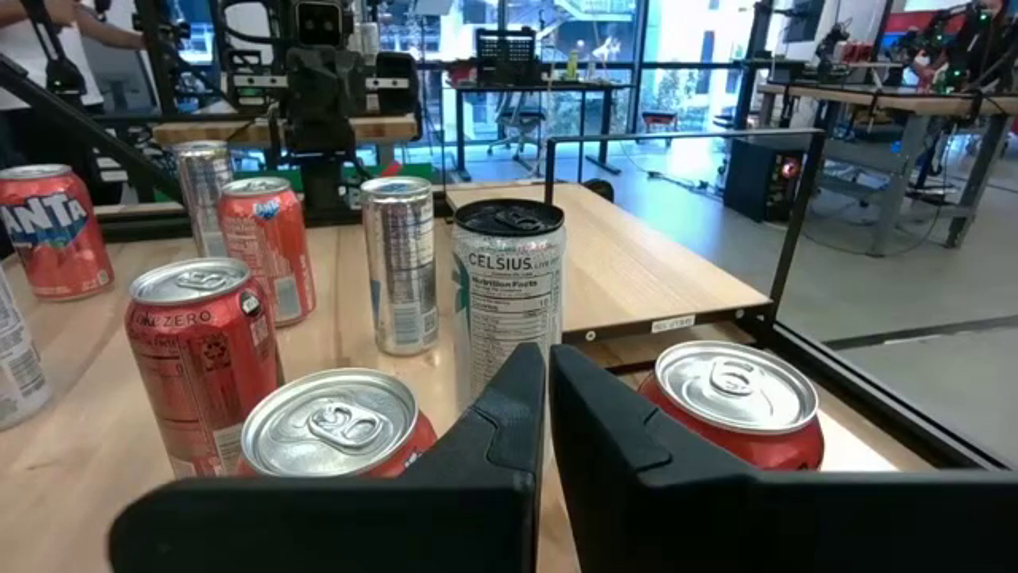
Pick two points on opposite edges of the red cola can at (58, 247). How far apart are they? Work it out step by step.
Real size ≈ 13.0 cm
Edges: (31, 165), (75, 298)
Size in pixels = √((75 − 31)² + (298 − 165)²) = 140 px
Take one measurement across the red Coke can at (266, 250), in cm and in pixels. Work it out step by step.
Real size ≈ 12.4 cm
Edges: (255, 179), (278, 325)
Size in pixels = √((278 − 255)² + (325 − 179)²) = 148 px
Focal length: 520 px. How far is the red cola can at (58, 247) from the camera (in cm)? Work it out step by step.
Distance from the camera = focal length × real size ÷ size in pixels = 520 × 13.0 ÷ 140 = 48.3 cm
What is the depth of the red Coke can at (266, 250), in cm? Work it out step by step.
Distance from the camera = focal length × real size ÷ size in pixels = 520 × 12.4 ÷ 148 = 43.6 cm
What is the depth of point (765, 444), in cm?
17.7
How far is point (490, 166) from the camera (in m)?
3.845
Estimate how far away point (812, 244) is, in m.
2.768
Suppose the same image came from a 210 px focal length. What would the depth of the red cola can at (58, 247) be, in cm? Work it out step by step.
Distance from the camera = focal length × real size ÷ size in pixels = 210 × 13.0 ÷ 140 = 19.5 cm
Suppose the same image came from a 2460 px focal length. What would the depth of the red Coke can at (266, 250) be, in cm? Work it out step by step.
Distance from the camera = focal length × real size ÷ size in pixels = 2460 × 12.4 ÷ 148 = 206.1 cm
